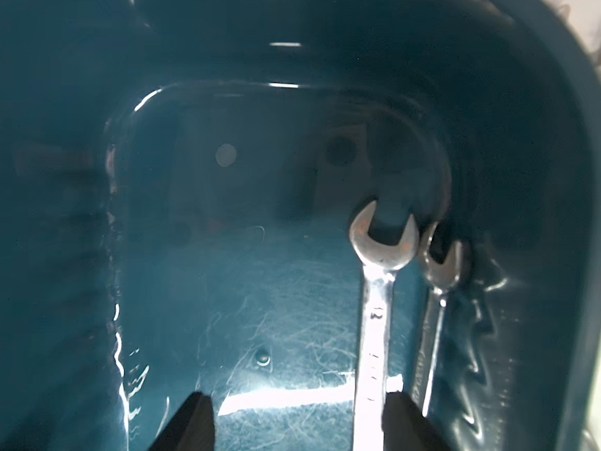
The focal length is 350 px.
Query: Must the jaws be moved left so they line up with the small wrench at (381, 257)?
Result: no
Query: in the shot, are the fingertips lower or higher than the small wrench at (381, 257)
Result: lower
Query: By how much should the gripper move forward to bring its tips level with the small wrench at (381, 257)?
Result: 5.3cm
